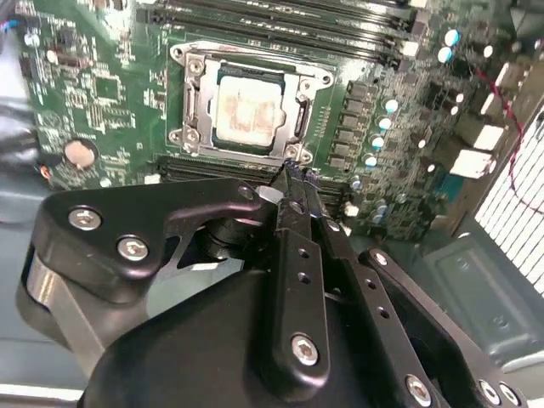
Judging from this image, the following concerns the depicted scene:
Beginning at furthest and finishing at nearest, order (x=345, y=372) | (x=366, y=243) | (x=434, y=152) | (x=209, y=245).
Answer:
1. (x=366, y=243)
2. (x=434, y=152)
3. (x=209, y=245)
4. (x=345, y=372)

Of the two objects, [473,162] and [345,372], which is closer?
[345,372]

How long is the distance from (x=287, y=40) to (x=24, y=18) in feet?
0.508

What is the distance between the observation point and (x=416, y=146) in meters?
0.240

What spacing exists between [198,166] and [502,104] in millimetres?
204

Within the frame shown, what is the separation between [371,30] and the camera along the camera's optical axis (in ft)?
0.649

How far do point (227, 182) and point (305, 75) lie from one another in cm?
13.0

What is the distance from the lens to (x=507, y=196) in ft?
0.666

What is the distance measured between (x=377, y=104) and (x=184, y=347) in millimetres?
207

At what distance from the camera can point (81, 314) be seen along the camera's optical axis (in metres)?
0.064

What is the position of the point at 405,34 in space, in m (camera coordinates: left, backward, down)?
(-0.077, -0.189, -0.095)

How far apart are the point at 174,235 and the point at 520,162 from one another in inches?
8.13

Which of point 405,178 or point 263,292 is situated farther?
point 405,178

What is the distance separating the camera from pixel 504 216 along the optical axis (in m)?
0.204

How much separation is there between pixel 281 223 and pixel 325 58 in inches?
5.63

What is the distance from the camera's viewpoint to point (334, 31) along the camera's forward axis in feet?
0.651

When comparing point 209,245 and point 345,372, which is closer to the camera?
point 345,372

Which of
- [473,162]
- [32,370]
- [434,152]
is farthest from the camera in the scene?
[434,152]

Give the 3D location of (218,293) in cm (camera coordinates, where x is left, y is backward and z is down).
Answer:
(1.1, -7.4, 2.0)

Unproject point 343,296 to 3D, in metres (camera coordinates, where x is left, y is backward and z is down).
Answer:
(-0.020, -0.091, 0.025)

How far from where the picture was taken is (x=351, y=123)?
226 mm

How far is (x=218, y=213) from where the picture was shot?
10.0 centimetres

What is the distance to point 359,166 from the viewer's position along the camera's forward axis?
0.249 meters
